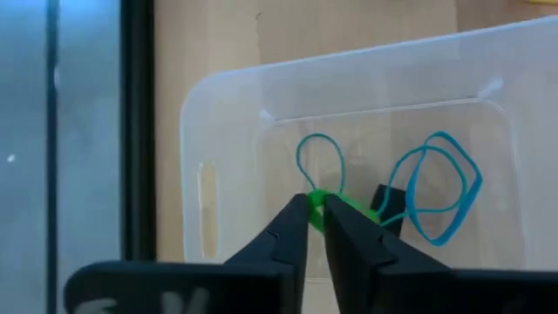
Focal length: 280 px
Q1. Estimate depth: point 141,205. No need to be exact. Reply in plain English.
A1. Point 141,205 is at a depth of 23 cm.

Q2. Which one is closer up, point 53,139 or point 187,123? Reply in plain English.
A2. From the camera's viewpoint, the closer of point 53,139 and point 187,123 is point 187,123.

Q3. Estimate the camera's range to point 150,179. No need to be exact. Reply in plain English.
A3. Along the camera's viewing axis, point 150,179 is 24 cm out.

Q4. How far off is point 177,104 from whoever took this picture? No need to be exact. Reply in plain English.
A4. Point 177,104 sits 24 cm from the camera.

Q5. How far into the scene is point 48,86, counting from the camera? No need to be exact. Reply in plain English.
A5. The estimated depth of point 48,86 from the camera is 28 cm.

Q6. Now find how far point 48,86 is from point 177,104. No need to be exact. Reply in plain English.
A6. As the crow flies, point 177,104 to point 48,86 is 16 cm.

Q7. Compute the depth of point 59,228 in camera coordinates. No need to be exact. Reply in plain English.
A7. From where the picture was taken, point 59,228 is about 27 cm away.

